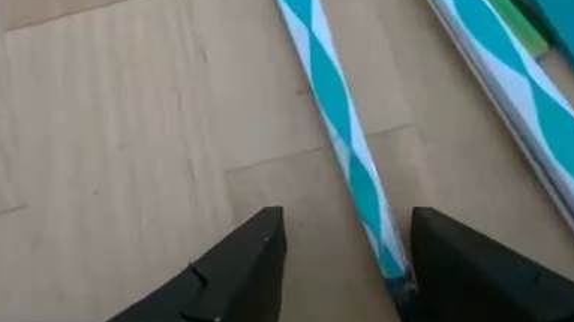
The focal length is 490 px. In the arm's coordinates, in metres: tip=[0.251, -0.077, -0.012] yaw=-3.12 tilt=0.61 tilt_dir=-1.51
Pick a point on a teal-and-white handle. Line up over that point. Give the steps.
Teal-and-white handle: pixel (382, 231)
Going straight down, the gripper lands at: (345, 225)
Gap right in the image ≈ 0.007 m
Gap up in the image ≈ -0.002 m
Image right, in the arm's axes = (cos(yaw), sin(yaw)) = (cos(-3.12), sin(-3.12)) = (-1.000, -0.022)
Image up, in the arm's axes = (-sin(yaw), cos(yaw)) = (0.022, -1.000)
Move = gap right * image right + gap up * image up = 0.007 * (-1.000, -0.022) + (-0.002) * (0.022, -1.000) = (-0.007, 0.002) m
New position = tip + move = (0.251, -0.077) + (-0.007, 0.002) = (0.244, -0.075) m
Distance to move = sqrt((-0.007)^2 + 0.002^2) = 0.007 m
Already lined up (within 0.02 m)? 0.007 < 0.02, so yes
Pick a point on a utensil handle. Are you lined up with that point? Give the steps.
Utensil handle: pixel (318, 81)
Going straight down, the gripper lands at: (345, 225)
Gap right in the image ≈ -0.005 m
Gap up in the image ≈ 0.029 m
Image right, in the arm's axes = (cos(yaw), sin(yaw)) = (cos(-3.12), sin(-3.12)) = (-1.000, -0.022)
Image up, in the arm's axes = (-sin(yaw), cos(yaw)) = (0.022, -1.000)
Move = gap right * image right + gap up * image up = -0.005 * (-1.000, -0.022) + 0.029 * (0.022, -1.000) = (0.006, -0.029) m
New position = tip + move = (0.251, -0.077) + (0.006, -0.029) = (0.257, -0.106) m
Distance to move = sqrt(0.006^2 + (-0.029)^2) = 0.030 m
Lined up (within 0.02 m)? 0.030 >= 0.02, so no
